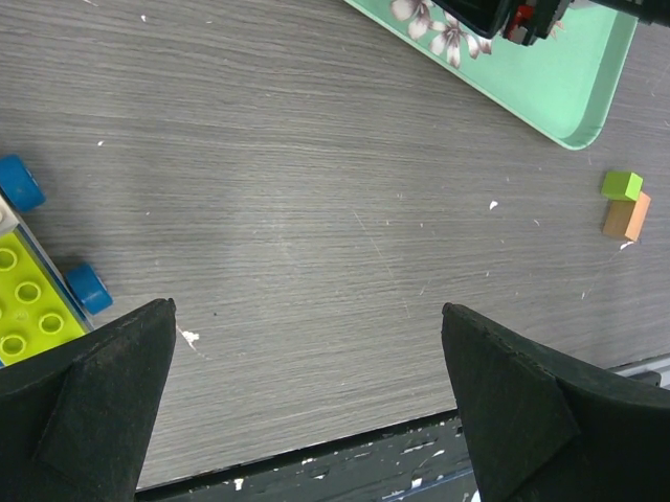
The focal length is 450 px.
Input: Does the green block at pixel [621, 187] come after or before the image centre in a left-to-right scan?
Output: after
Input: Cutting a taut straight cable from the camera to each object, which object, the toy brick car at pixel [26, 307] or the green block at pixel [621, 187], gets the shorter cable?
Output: the toy brick car
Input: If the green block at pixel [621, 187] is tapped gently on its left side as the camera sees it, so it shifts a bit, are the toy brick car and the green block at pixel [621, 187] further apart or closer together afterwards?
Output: further apart
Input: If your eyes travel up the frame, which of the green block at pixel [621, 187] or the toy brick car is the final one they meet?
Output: the green block
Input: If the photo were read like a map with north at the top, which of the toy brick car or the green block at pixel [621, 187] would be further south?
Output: the toy brick car
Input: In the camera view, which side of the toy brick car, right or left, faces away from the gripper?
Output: left
